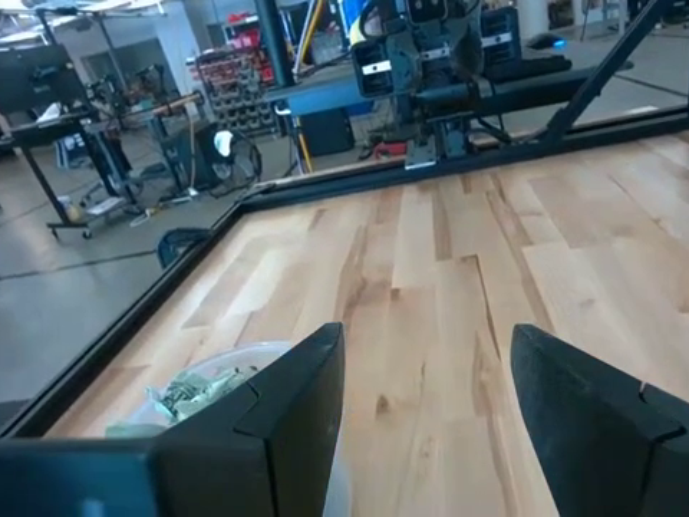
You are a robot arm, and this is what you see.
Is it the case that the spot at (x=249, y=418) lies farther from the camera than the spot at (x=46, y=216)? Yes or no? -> No.
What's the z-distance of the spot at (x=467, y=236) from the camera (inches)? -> The spot at (x=467, y=236) sits about 15.2 inches away.
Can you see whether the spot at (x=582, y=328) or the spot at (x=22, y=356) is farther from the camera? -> The spot at (x=22, y=356), by depth.
